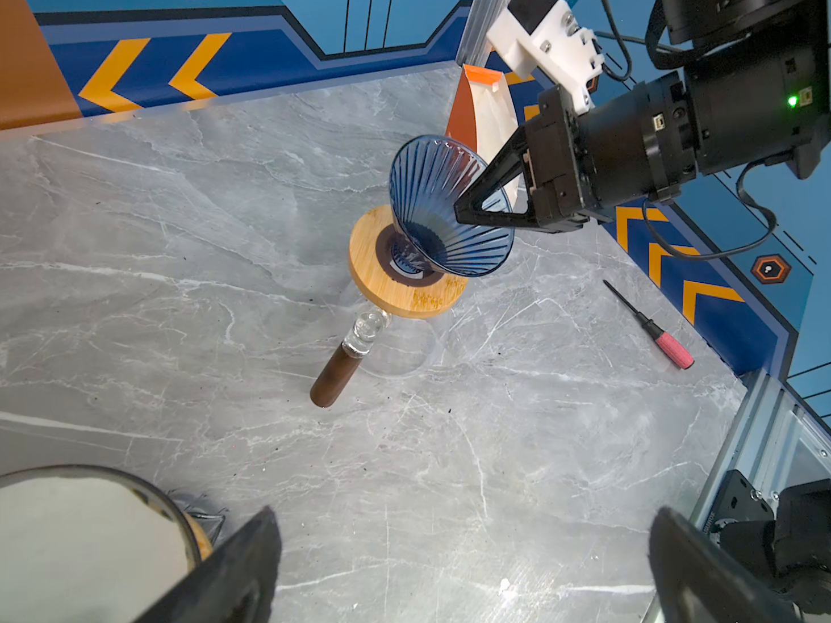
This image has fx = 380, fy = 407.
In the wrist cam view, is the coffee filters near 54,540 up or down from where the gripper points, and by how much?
Down by 4.2 cm

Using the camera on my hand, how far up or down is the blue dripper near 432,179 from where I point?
Up by 4.4 cm

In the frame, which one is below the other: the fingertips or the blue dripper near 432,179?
The fingertips

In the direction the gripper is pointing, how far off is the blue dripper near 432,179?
About 22.4 cm

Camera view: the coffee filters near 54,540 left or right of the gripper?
Left

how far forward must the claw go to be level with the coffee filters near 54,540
About 2.8 cm

